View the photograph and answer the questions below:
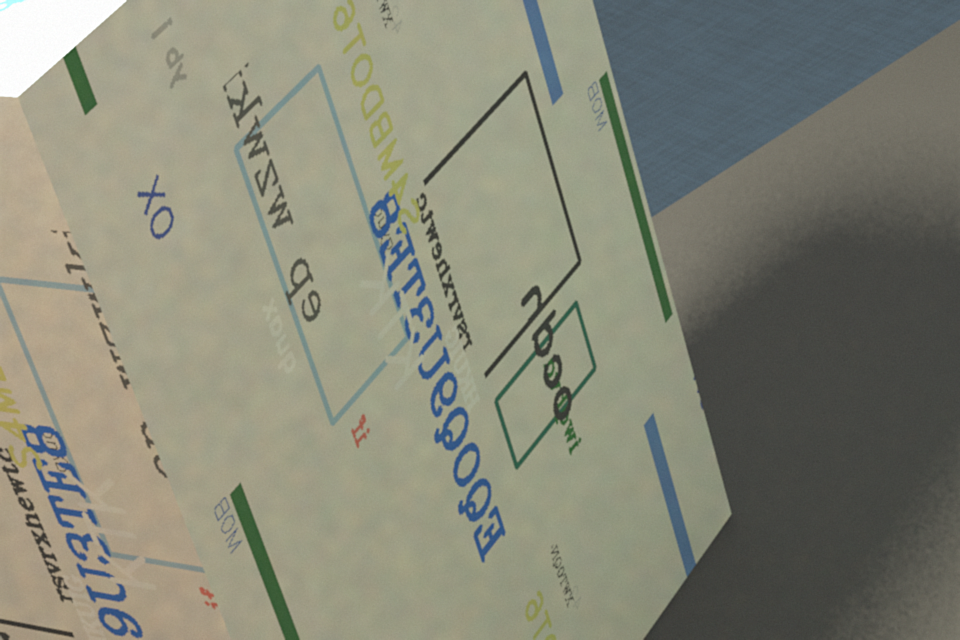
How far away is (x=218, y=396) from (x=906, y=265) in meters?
0.288

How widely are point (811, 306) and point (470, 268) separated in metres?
0.191

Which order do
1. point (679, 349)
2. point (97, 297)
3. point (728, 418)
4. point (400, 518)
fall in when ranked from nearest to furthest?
1. point (97, 297)
2. point (400, 518)
3. point (679, 349)
4. point (728, 418)

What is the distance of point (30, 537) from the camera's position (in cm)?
55.9

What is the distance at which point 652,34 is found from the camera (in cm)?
233.2

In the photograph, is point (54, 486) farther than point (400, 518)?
No

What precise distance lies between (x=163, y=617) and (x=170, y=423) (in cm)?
4.6

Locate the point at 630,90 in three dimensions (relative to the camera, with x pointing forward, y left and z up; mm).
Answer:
(2265, -115, 175)

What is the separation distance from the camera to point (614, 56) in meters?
2.318

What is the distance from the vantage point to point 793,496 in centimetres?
70.5

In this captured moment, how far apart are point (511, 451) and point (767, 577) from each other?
0.091 m

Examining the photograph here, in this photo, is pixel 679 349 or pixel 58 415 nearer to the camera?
pixel 58 415

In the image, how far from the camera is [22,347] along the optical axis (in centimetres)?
52.4

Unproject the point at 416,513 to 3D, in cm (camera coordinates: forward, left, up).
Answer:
(59.2, 1.3, -3.9)

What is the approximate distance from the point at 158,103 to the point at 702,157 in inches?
65.14

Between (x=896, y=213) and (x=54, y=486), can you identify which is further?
(x=896, y=213)

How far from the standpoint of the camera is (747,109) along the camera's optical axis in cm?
219.4

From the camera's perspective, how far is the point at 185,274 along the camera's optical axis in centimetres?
52.5

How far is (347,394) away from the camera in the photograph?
0.569 metres

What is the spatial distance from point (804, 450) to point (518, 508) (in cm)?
11.8

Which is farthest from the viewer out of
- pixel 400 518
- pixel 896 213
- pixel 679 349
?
pixel 896 213

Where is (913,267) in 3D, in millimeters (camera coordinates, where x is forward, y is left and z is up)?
(773, -113, 14)

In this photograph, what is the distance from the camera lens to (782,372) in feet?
2.456
